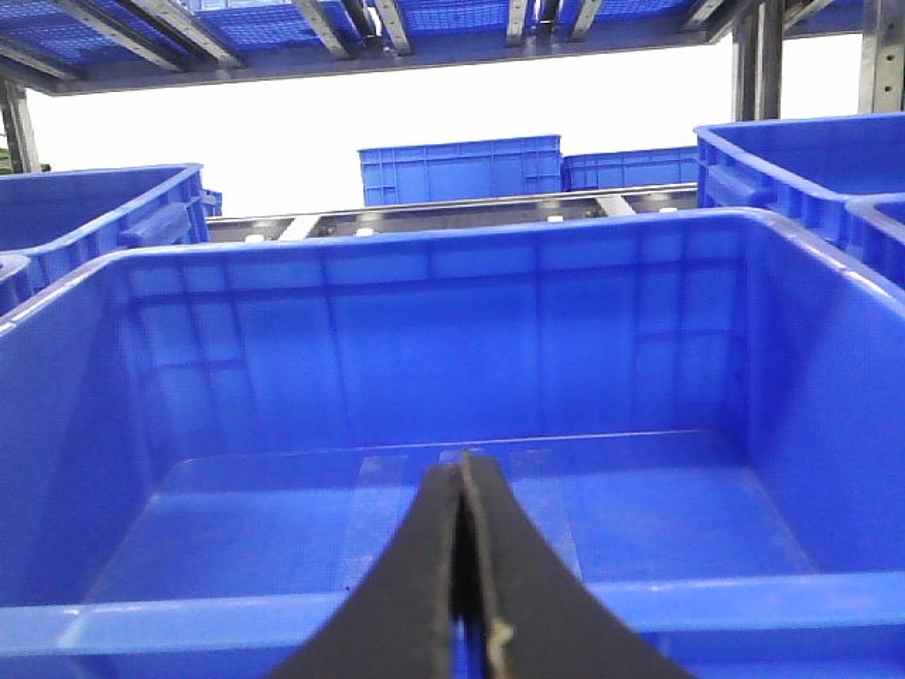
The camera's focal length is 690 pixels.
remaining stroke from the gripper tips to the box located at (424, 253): 337 millimetres
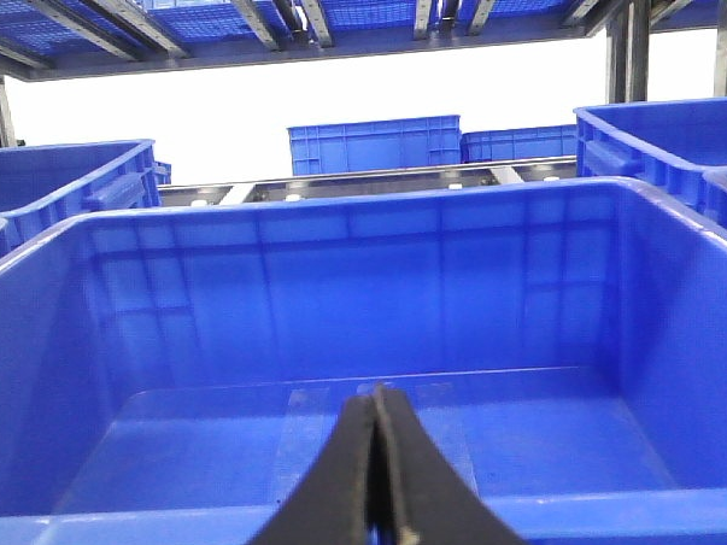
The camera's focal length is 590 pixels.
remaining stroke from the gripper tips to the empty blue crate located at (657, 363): 254 millimetres
